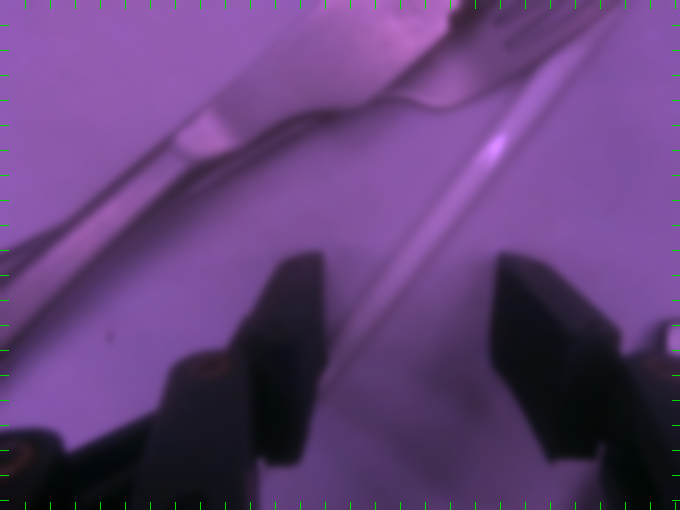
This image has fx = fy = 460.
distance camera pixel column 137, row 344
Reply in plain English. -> Looking through the camera, pixel column 137, row 344 is about 11 cm away.
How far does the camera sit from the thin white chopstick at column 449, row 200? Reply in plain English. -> The thin white chopstick at column 449, row 200 appears at a camera distance of 11 cm.
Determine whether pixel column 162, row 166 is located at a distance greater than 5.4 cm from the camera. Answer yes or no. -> Yes.
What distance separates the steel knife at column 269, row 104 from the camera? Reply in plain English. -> From the viewpoint of this photo, the steel knife at column 269, row 104 is 10 cm away.
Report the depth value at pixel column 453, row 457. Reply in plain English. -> The scene depth at pixel column 453, row 457 is 11 cm.
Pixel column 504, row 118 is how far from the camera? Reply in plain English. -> In this image, the depth of pixel column 504, row 118 is roughly 10 cm.
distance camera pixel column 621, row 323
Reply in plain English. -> Pixel column 621, row 323 has a depth from the camera of 11 cm.
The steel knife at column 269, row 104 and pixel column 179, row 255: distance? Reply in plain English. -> distance from the steel knife at column 269, row 104 to pixel column 179, row 255 is roughly 4 cm
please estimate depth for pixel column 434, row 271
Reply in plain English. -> The range from the camera to pixel column 434, row 271 is 11 cm.
